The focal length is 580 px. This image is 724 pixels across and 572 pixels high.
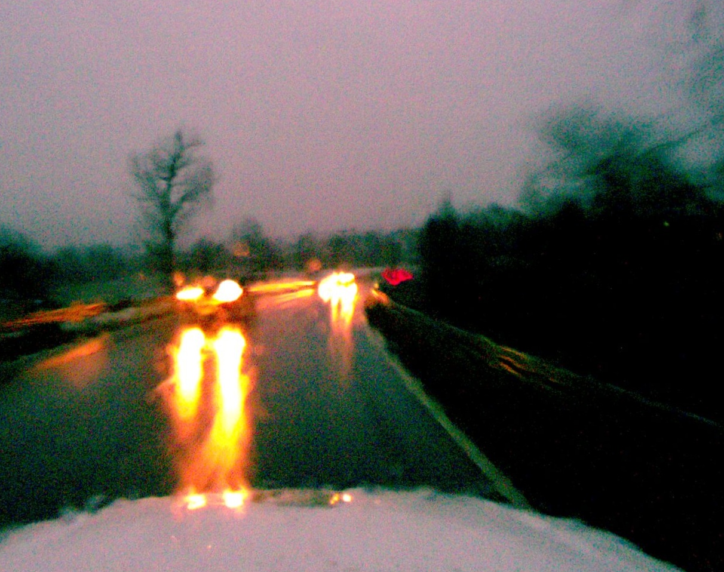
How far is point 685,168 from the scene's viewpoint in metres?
9.65

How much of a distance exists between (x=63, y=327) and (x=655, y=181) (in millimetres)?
13251

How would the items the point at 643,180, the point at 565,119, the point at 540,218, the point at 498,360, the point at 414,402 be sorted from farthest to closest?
1. the point at 540,218
2. the point at 565,119
3. the point at 643,180
4. the point at 414,402
5. the point at 498,360

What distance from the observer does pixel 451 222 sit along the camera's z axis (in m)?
39.2

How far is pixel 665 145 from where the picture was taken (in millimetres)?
11329

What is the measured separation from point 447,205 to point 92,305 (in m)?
27.6

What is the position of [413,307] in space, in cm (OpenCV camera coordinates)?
(106, 50, 1378)

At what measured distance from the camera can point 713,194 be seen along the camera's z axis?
7795mm

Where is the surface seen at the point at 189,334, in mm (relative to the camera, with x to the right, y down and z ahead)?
(-7986, 2137, 25408)

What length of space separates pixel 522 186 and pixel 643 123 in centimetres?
272

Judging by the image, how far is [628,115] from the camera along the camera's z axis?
43.8 feet

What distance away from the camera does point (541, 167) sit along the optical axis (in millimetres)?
13491

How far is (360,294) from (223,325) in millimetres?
7870

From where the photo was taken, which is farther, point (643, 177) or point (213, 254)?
point (213, 254)

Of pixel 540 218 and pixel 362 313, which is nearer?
pixel 540 218

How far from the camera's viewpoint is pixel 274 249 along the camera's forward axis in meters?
62.9

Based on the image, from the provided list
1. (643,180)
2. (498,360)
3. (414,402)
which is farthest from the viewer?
(643,180)

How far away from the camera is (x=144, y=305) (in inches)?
755

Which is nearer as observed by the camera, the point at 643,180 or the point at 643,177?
the point at 643,180

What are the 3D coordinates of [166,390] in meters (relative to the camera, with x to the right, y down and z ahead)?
(-2.71, 1.40, 7.63)

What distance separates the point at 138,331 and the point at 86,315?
6.56 feet

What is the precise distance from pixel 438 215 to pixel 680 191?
28321mm

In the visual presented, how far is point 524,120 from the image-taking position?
466 inches
